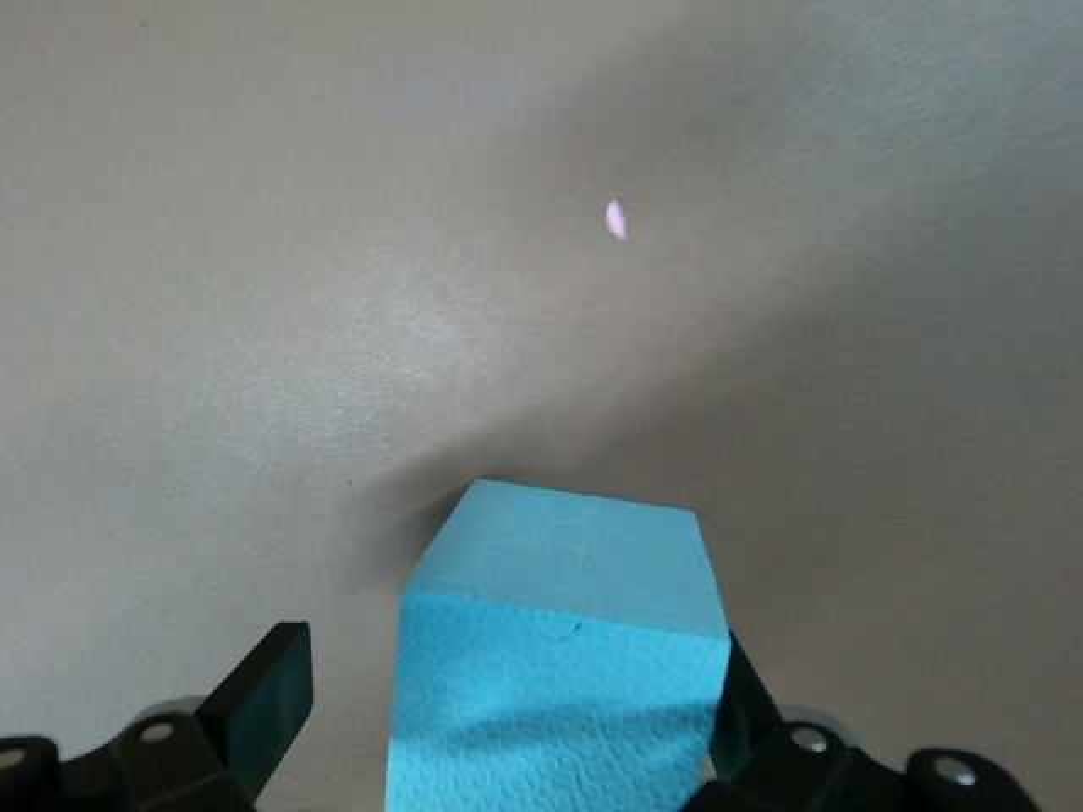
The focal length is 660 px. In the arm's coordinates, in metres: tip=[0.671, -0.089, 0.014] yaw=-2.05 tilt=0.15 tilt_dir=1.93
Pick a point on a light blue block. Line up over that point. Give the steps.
Light blue block: at (557, 670)
Going straight down, the gripper lands at: (505, 661)
Error right in the image ≈ 0.016 m
Error up in the image ≈ 0.023 m
Image right, in the arm's axes = (cos(yaw), sin(yaw)) = (cos(-2.05), sin(-2.05)) = (-0.461, -0.887)
Image up, in the arm's axes = (-sin(yaw), cos(yaw)) = (0.887, -0.461)
Move = error right × image right + error up × image up = 0.016 × (-0.461, -0.887) + 0.023 × (0.887, -0.461) = (0.013, -0.025) m
Target = tip + move = (0.671, -0.089) + (0.013, -0.025) = (0.684, -0.114) m
Length of the move = √(0.013² + (-0.025)²) = 0.028 m
Lined up before the move (within 0.02 m)? 0.028 ≥ 0.02, so no
